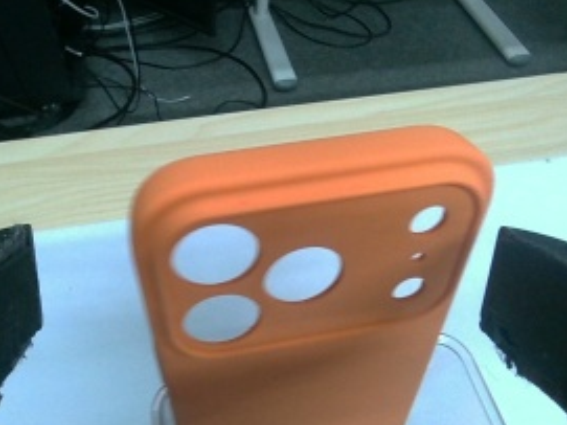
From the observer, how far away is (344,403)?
0.435ft

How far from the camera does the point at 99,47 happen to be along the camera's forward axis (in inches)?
53.13

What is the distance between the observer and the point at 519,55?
1487 millimetres

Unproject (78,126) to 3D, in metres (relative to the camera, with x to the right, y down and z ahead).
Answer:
(-0.561, -0.236, 1.173)

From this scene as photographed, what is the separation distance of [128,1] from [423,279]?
151.4 cm

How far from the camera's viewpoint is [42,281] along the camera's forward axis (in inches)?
8.87

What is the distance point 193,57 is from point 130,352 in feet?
4.30

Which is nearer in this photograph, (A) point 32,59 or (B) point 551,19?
(A) point 32,59

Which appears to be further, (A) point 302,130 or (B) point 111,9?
(B) point 111,9

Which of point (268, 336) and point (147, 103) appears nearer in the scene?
point (268, 336)

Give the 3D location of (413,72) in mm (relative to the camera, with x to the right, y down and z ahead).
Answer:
(384, -423, 1432)

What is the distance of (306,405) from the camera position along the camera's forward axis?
0.421 ft

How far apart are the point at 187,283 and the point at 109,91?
1.32 m

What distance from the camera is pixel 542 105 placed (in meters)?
0.37

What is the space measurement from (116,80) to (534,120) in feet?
3.91

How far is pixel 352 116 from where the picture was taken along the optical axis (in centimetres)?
35.1

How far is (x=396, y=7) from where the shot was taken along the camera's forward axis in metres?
1.63
